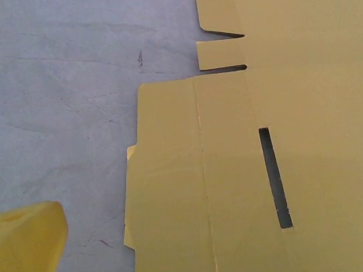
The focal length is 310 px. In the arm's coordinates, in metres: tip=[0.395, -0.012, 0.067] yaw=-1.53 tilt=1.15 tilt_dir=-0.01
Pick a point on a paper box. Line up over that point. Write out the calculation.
Paper box: pixel (332, 70)
Going straight down, the gripper lands at: (210, 257)
Error right in the image ~ 0.079 m
Error up in the image ~ 0.110 m
Image right, in the arm's axes = (cos(yaw), sin(yaw)) = (cos(-1.53), sin(-1.53)) = (0.041, -0.999)
Image up, in the arm's axes = (-sin(yaw), cos(yaw)) = (0.999, 0.041)
Move = error right * image right + error up * image up = 0.079 * (0.041, -0.999) + 0.110 * (0.999, 0.041) = (0.113, -0.074) m
Target = tip + move = (0.395, -0.012) + (0.113, -0.074) = (0.508, -0.086) m
Distance to move = sqrt(0.113**2 + (-0.074)**2) = 0.135 m
Already lined up (within 0.02 m)? 0.135 >= 0.02, so no
